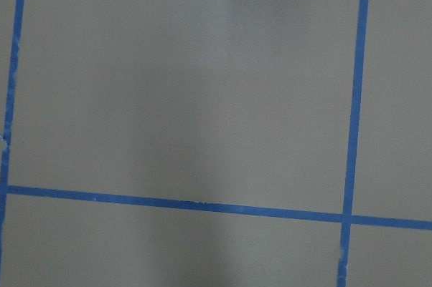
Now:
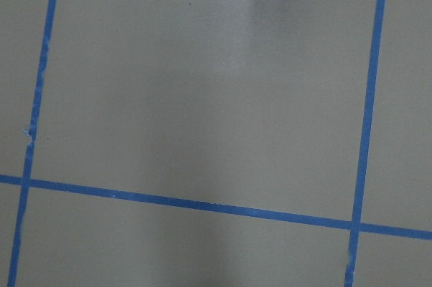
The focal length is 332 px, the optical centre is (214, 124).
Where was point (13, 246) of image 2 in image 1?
out of view
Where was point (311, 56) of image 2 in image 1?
[295, 44]
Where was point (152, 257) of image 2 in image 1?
[138, 260]
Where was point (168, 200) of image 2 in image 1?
[152, 201]
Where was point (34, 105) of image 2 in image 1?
[7, 108]
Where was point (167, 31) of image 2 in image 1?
[142, 24]
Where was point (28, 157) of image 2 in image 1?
[4, 163]
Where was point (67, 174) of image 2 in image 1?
[45, 179]
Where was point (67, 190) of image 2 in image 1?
[46, 195]
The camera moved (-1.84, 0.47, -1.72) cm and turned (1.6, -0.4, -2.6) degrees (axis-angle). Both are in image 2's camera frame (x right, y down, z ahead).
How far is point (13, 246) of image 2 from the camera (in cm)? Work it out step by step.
Match in image 1: out of view, so can't triangulate
Depth ≈ 40.8 cm
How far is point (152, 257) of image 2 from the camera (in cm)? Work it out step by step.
Match in image 1: (138, 260)
Lens distortion: small
With the camera's turn undone = (138, 260) rotated by (-1.6, 0.4, 2.6) degrees = (133, 267)
Shift in x = 133 − 152 = -19 px
Pixels from centre = 133 − 214 = -81 px
Depth = (focal length × move right − pixels from centre × move ahead) ÷ shift = (332 × (-1.84) − (-81) × (-1.72)) ÷ (-19) = (-610.88 − 139.32) ÷ (-19) = -750.2 ÷ (-19) = 39.5 cm
